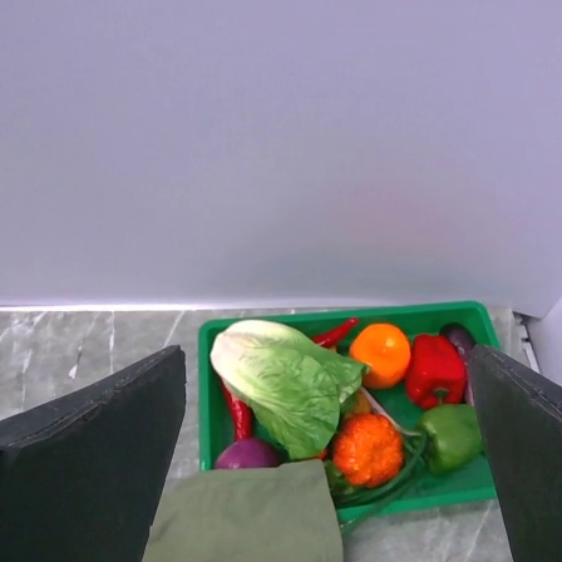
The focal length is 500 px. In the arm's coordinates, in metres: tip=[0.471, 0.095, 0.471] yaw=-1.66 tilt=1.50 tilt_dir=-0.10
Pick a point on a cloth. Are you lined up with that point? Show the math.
Cloth: at (236, 533)
Where the gripper would land if lowered vertically: (298, 561)
Error right in the picture ≈ -0.065 m
Error up in the picture ≈ 0.020 m
Picture right, in the arm's axes = (cos(yaw), sin(yaw)) = (cos(-1.66), sin(-1.66)) = (-0.089, -0.996)
Picture up, in the arm's axes = (-sin(yaw), cos(yaw)) = (0.996, -0.089)
Move = error right × picture right + error up × picture up = -0.065 × (-0.089, -0.996) + 0.020 × (0.996, -0.089) = (0.026, 0.063) m
Target = tip + move = (0.471, 0.095) + (0.026, 0.063) = (0.497, 0.158) m
Length of the move = √(0.026² + 0.063²) = 0.068 m
Lined up (within 0.02 m)? 0.068 ≥ 0.02, so no
